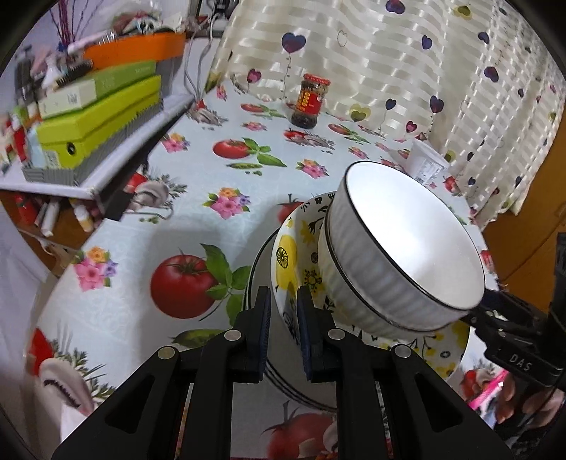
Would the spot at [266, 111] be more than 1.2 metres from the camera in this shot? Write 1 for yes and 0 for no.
0
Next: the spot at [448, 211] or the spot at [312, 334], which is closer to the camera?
The spot at [312, 334].
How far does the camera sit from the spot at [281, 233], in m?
0.140 metres.
